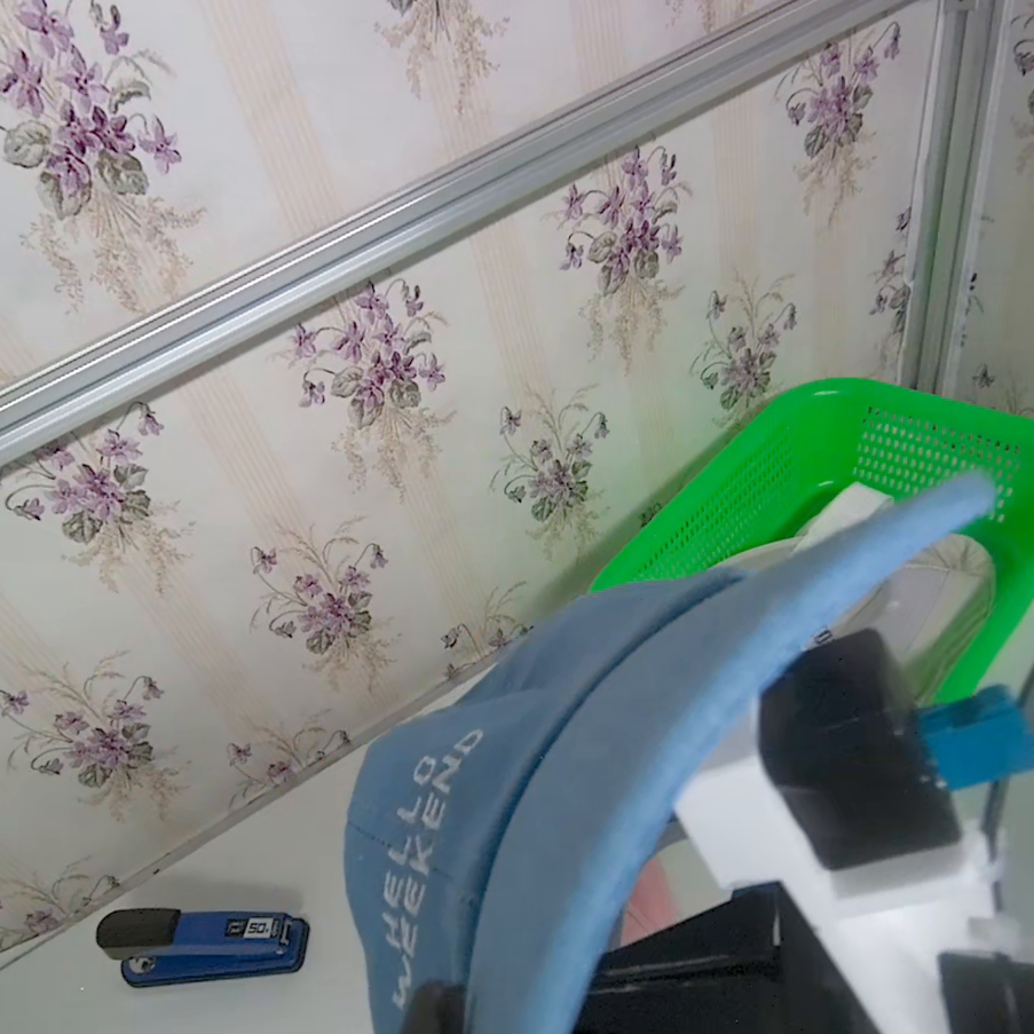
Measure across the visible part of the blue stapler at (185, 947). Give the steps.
Real size ≈ 15.1 cm
Opposite edges: (100, 947), (306, 947)
Apparent size = 306 − 100 = 206 px
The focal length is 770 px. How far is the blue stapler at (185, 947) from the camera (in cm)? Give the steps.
Distance from the camera = focal length × real size / apparent size = 770 × 15.1 / 206 = 56.4 cm
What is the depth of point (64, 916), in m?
0.698
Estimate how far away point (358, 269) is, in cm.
49.6
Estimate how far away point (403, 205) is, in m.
0.500
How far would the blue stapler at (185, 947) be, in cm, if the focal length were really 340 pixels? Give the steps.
Distance from the camera = focal length × real size / apparent size = 340 × 15.1 / 206 = 24.9 cm
